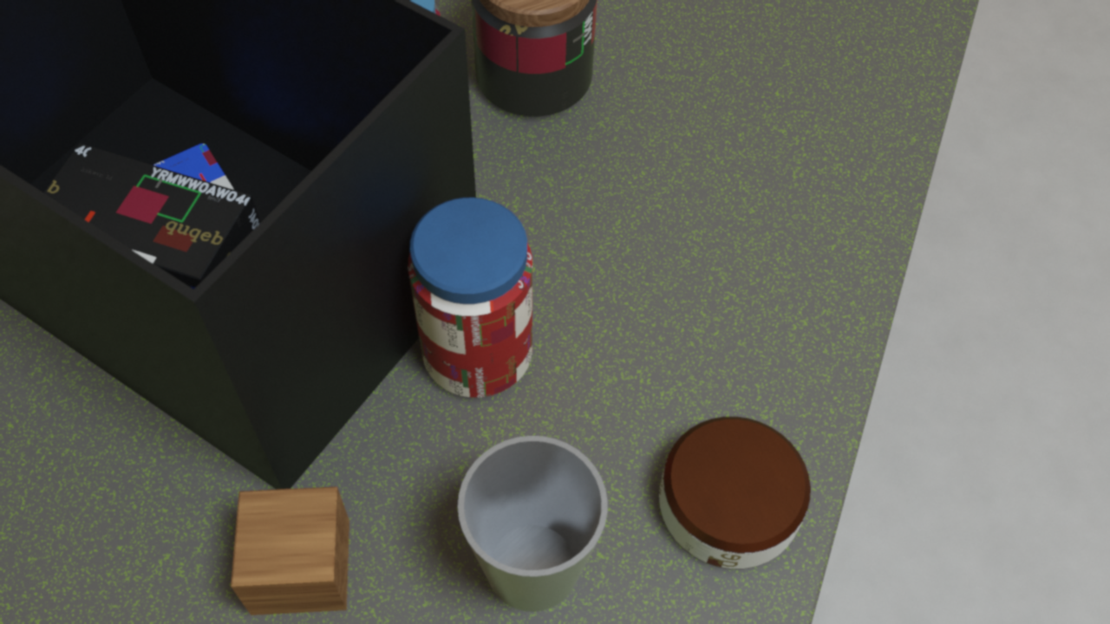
How far away from the viewer does the cube at pixel <291, 550> sit? Answer in a sentence.
Answer:
The distance from the camera to the cube at pixel <291, 550> is 0.629 meters.
Which is at less depth: the cup at pixel <532, 518> or the point at <199, 89>? Answer in a sentence.
Answer:
In the depth comparison of the cup at pixel <532, 518> and the point at <199, 89>, the closer one is the cup at pixel <532, 518>.
Do you think the point at <507, 164> or the can at pixel <734, 492> is closer to the camera? Answer in a sentence.
Answer:
Of the point at <507, 164> and the can at pixel <734, 492>, the one in front from the camera's view is the can at pixel <734, 492>.
